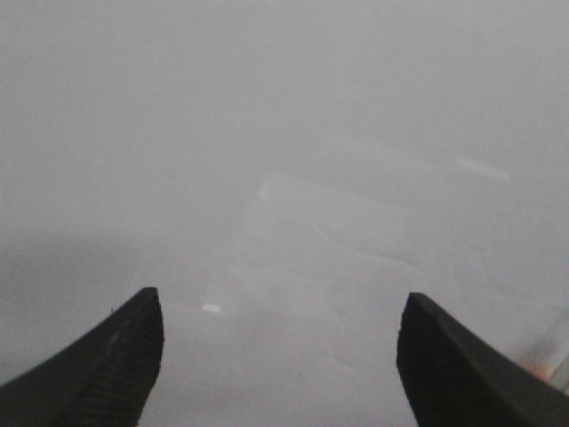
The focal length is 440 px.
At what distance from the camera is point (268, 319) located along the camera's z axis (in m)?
0.241

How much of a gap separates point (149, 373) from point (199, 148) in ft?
0.415

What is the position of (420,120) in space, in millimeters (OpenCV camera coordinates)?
(70, -39, 227)

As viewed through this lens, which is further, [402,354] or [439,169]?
[439,169]

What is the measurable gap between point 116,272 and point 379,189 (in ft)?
0.464

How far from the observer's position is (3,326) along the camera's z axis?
23.2 centimetres

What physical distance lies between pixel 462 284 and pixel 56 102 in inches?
8.76

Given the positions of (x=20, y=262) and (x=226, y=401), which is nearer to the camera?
(x=20, y=262)

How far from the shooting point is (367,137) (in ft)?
0.739

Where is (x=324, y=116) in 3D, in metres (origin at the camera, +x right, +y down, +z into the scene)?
(0.020, -0.040, 0.221)

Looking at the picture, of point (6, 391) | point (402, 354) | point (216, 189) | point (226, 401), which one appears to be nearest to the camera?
point (6, 391)

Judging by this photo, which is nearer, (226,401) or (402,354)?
(402,354)

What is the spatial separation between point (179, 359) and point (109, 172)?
0.371ft

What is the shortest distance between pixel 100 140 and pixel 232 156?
0.201ft

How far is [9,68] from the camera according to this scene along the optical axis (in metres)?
0.199

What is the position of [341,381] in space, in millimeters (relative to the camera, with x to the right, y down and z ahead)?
(33, 109, 260)

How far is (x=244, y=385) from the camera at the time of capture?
0.258 m

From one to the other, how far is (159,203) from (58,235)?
0.167 ft

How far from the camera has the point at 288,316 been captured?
0.789 ft

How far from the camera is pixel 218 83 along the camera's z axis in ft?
0.699

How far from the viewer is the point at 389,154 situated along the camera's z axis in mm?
227

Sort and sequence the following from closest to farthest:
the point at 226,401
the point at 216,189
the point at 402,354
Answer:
1. the point at 402,354
2. the point at 216,189
3. the point at 226,401

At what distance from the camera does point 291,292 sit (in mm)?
236
